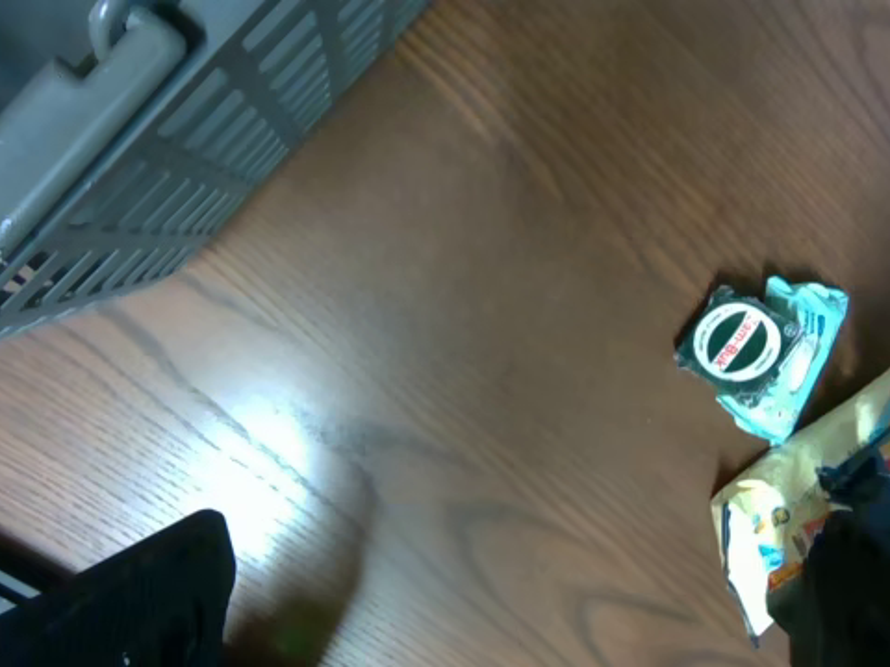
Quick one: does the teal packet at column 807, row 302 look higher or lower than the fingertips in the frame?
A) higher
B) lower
A
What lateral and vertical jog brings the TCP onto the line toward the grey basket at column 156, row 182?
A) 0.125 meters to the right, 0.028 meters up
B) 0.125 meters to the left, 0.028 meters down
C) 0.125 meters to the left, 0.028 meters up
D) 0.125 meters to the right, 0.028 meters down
C
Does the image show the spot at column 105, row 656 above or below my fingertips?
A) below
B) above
A
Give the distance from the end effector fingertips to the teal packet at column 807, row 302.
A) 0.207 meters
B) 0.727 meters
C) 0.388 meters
C
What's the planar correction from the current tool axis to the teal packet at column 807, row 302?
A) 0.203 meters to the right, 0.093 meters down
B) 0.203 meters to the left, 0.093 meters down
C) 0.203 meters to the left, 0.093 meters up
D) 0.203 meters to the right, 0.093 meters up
A
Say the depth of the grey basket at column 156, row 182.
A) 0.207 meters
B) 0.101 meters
A
